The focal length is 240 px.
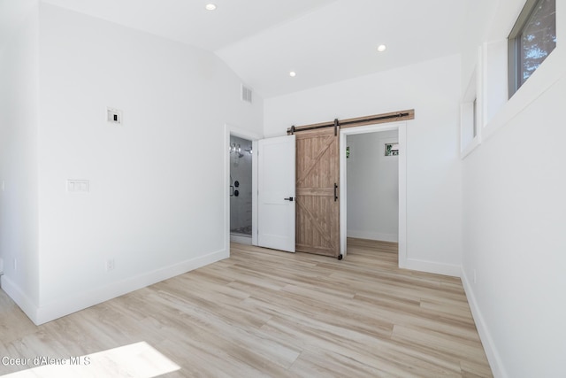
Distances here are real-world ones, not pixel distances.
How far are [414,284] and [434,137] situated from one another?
2.03 metres

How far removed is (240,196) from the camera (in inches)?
249

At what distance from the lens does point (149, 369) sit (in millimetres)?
1663

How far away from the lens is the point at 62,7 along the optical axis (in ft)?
7.75

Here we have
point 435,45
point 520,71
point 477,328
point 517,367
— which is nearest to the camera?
point 517,367

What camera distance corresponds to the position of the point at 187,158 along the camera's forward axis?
3525mm

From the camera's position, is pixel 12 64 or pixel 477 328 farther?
pixel 12 64

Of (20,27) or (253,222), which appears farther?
(253,222)

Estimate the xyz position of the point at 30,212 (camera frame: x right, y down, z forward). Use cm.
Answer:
(-244, 23, 236)

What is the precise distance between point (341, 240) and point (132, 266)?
308 cm

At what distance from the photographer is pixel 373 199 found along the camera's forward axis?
5.64 m

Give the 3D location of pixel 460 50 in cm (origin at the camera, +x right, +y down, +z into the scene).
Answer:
(237, -185, 326)

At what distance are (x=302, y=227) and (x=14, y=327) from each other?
368 cm

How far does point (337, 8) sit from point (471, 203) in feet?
8.81

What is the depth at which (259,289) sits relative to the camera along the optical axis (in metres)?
2.94

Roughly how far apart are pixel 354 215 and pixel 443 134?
9.56ft

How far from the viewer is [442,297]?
2.69 m

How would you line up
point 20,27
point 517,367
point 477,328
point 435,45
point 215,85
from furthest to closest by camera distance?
point 215,85, point 435,45, point 20,27, point 477,328, point 517,367

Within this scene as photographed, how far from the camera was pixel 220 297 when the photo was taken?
2.71 metres

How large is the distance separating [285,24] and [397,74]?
6.03 ft

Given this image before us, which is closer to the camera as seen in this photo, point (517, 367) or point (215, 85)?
point (517, 367)

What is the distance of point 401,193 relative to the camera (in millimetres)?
3691

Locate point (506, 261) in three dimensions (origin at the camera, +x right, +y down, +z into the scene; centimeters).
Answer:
(132, 43, 145)
